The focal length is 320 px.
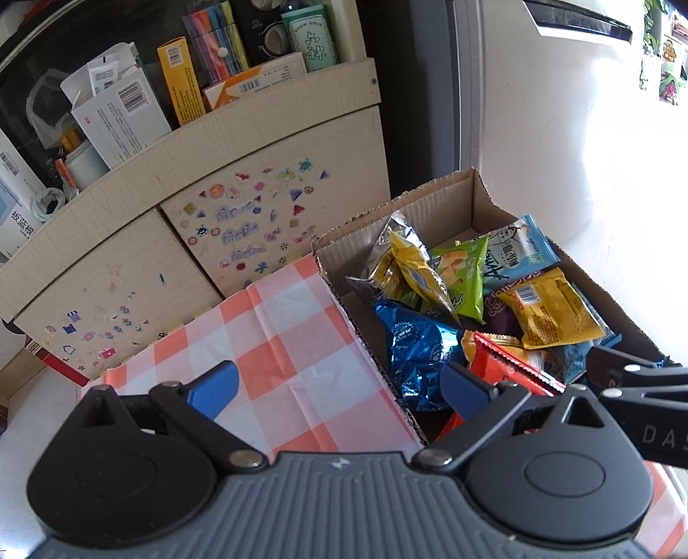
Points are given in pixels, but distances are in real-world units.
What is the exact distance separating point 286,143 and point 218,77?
118mm

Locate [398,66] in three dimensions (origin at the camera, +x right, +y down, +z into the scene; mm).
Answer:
(78, -297, 349)

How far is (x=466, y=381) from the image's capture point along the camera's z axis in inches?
4.43

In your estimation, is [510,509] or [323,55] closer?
[510,509]

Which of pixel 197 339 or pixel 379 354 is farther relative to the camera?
pixel 197 339

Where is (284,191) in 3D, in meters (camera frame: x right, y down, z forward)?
(-0.062, -0.108, 0.342)

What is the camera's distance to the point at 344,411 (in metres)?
0.264

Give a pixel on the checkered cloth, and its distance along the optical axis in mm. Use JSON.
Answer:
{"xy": [275, 327], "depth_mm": 339}

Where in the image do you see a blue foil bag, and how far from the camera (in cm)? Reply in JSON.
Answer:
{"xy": [413, 344], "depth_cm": 21.5}

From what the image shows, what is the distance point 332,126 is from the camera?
0.315 metres

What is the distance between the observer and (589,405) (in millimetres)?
68

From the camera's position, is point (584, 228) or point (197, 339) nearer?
point (197, 339)

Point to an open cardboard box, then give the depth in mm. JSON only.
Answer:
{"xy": [477, 194], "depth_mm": 312}

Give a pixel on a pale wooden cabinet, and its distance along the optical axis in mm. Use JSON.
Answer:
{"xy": [258, 142], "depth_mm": 288}

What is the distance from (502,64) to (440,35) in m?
0.081

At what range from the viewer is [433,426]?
193 mm

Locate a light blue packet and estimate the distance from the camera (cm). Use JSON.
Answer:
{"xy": [516, 250], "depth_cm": 24.5}

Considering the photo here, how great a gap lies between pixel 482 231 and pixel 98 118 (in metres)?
0.409

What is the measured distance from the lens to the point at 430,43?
0.280 meters

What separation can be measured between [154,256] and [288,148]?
18.7 centimetres

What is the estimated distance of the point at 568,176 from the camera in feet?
1.381

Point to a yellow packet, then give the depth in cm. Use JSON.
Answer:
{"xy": [554, 310], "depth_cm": 19.5}

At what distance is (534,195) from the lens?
40.5 centimetres
